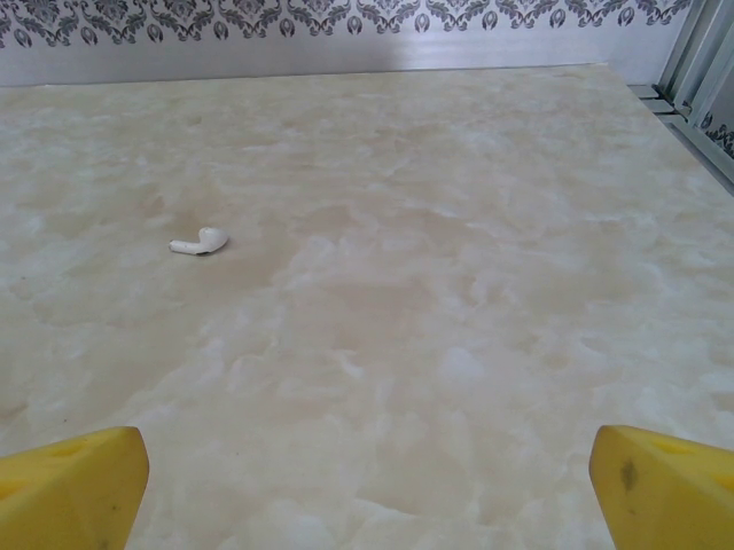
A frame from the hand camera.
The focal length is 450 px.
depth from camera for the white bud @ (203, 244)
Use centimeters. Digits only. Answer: 25.6
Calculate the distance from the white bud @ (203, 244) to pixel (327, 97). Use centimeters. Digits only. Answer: 20.1
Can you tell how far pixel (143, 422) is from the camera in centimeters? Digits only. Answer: 18.7
